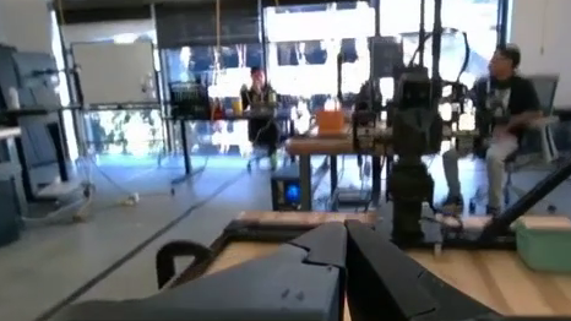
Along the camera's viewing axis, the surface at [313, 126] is 256.1 cm out.
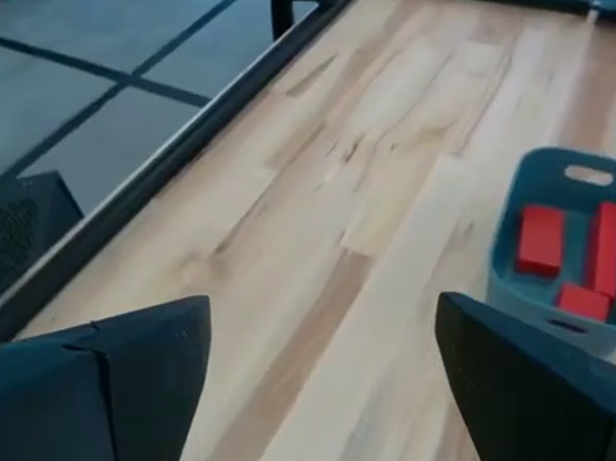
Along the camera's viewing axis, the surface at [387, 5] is 70.7 cm out.
